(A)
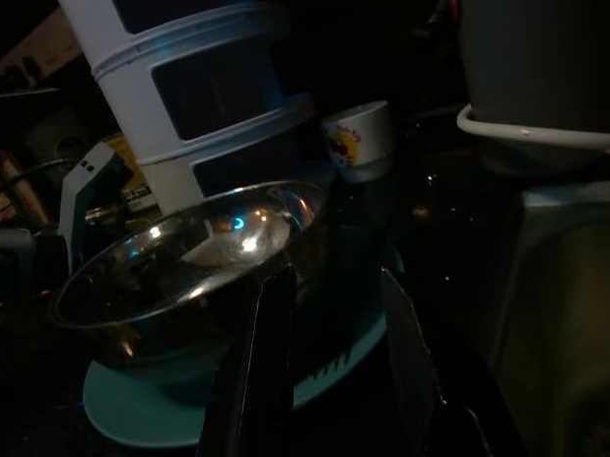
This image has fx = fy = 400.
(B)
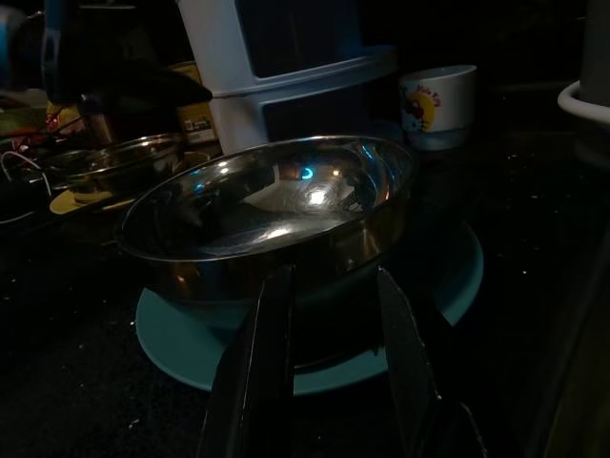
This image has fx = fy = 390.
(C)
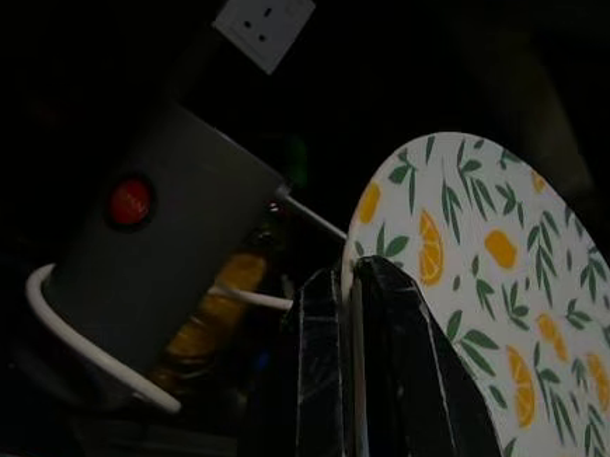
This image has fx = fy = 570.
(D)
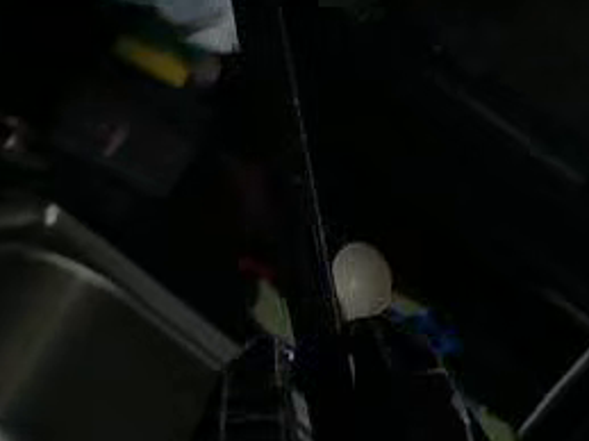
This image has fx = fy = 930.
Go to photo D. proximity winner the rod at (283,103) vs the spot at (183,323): the rod at (283,103)
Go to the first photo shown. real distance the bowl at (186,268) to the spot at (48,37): 789 millimeters
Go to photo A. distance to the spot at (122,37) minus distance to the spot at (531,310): 91 millimeters
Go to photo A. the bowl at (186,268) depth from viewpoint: 272 millimeters
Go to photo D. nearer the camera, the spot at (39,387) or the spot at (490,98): the spot at (39,387)
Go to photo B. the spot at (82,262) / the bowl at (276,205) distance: 211 millimeters
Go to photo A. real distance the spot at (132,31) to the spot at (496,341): 408 millimeters
